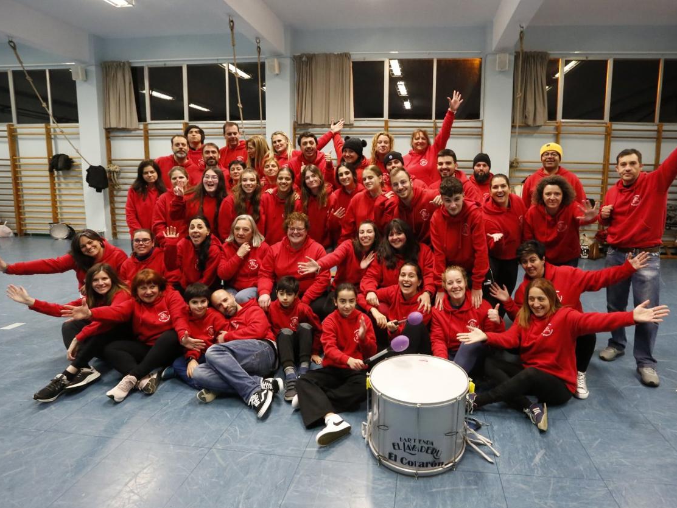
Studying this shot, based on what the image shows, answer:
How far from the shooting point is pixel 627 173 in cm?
304

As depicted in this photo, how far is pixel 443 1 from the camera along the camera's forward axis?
6807mm

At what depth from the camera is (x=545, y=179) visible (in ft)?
10.5

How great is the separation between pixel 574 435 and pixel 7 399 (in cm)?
355

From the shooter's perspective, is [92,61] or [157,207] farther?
[92,61]

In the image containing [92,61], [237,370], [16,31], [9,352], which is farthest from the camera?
[92,61]

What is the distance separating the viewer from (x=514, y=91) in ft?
25.6

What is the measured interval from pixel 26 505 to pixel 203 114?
28.4 feet

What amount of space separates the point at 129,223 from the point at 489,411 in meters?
4.02

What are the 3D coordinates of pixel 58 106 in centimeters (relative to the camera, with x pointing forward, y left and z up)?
(990, 644, 340)

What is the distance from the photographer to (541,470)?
2035 mm

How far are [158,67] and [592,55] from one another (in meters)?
8.72

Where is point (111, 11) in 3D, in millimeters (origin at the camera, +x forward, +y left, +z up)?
(7590, 4012, 4293)

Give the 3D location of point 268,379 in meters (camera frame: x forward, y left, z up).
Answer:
(2.93, 0.49, -0.87)

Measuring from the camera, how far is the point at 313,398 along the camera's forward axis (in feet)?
8.38

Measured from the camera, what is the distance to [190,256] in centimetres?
373

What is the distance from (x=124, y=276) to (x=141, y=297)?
0.50 meters

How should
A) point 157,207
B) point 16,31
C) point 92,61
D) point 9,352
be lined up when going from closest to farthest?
1. point 9,352
2. point 157,207
3. point 16,31
4. point 92,61

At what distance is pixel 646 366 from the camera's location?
2.97 m

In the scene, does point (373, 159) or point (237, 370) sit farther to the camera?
point (373, 159)

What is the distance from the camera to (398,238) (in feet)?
11.0

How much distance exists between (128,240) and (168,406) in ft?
26.6

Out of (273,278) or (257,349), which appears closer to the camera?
(257,349)
